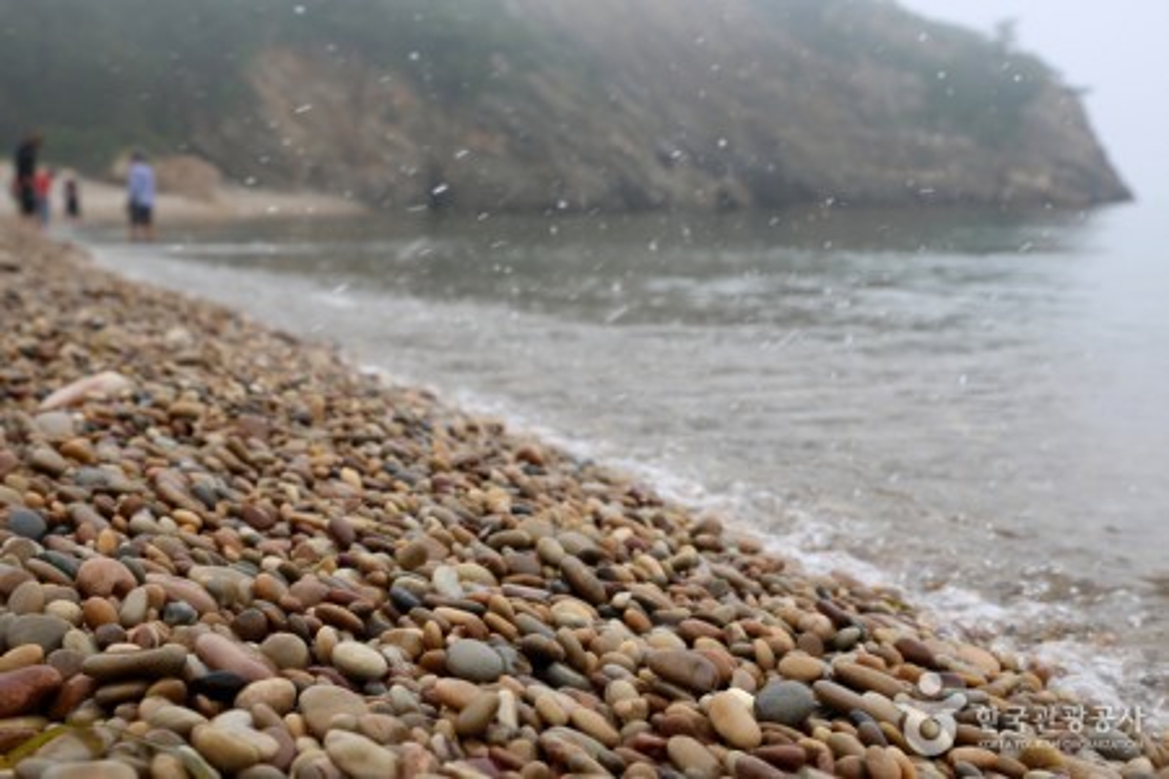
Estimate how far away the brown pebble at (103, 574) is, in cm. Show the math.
Endpoints: (75, 581), (137, 581)
Actual span ≈ 18.1 cm
Span in pixels = 137 - 75 = 62 px
Focal length ≈ 1040 px
Distance = focal length * actual span / span in pixels = 1040 * 18.1 / 62 = 303.6 cm
